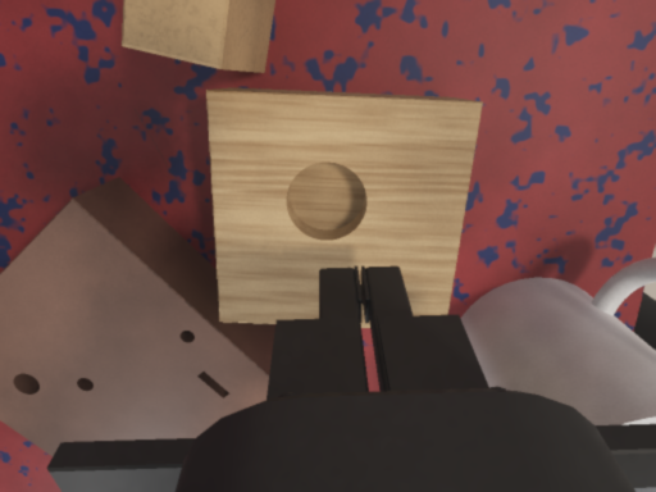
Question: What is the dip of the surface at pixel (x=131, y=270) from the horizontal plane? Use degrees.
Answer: around 0°

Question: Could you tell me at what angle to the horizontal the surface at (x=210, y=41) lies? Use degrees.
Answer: around 0°

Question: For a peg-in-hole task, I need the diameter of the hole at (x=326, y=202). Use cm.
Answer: around 3cm

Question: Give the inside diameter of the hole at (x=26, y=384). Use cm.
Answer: around 1cm

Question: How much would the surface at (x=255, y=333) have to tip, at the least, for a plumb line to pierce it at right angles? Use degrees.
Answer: around 90°

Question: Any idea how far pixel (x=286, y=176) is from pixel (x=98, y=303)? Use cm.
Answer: around 10cm

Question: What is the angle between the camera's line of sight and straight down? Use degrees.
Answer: around 21°

